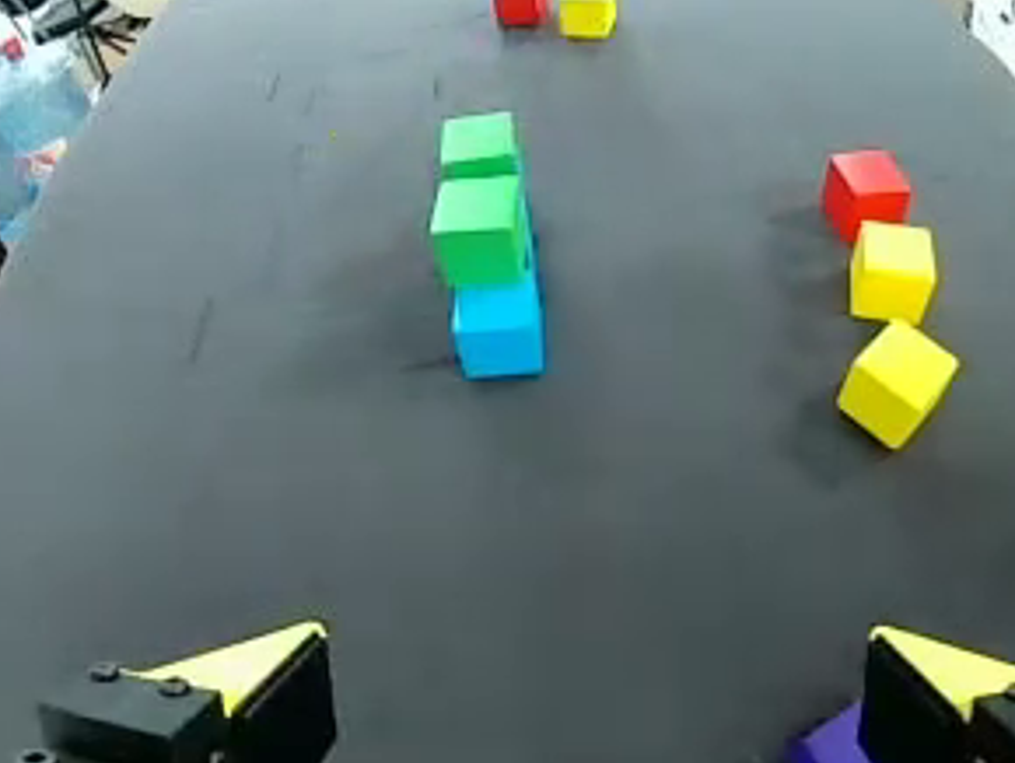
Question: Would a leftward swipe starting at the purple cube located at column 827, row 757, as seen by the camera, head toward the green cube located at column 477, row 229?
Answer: yes

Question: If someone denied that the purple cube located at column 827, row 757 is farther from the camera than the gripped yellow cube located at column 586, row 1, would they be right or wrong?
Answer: right

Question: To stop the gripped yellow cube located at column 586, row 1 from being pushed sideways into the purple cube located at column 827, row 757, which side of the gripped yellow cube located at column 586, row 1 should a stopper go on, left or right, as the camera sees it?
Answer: right

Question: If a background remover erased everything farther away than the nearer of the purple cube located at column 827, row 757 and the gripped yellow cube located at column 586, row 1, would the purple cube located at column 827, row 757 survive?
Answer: yes

